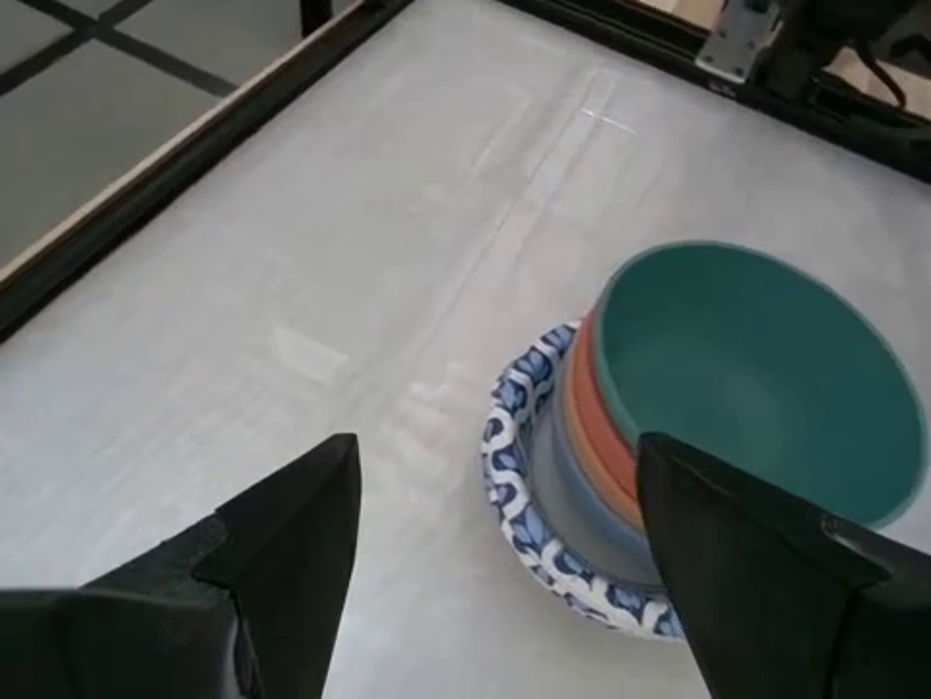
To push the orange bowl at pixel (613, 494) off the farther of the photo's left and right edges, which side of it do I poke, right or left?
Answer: right
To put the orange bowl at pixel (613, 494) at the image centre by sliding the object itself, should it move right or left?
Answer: left
